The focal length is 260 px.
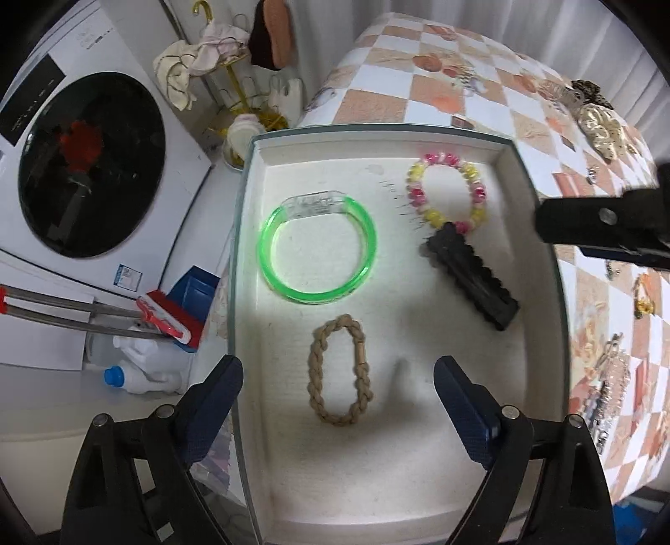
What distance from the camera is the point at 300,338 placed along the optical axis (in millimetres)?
159

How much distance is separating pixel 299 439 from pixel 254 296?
99 millimetres

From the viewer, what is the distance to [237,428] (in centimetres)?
12.1

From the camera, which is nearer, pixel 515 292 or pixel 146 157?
pixel 515 292

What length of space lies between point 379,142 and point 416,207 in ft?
0.189

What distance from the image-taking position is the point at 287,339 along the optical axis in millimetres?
160

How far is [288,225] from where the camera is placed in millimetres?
177

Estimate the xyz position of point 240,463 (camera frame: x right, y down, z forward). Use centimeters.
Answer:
(-5.6, 10.1, 11.5)

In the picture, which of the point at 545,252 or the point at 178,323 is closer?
the point at 545,252

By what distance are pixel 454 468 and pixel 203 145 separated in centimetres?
129.1

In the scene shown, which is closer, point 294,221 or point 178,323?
point 294,221

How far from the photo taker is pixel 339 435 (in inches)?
5.65

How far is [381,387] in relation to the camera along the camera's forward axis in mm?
149

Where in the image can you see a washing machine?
(84, 164)

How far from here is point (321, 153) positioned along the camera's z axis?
0.182 metres

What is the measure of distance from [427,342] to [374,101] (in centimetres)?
22.7

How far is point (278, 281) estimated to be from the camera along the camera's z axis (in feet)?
0.516

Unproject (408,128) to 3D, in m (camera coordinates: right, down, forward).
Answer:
(0.052, -0.115, 0.160)
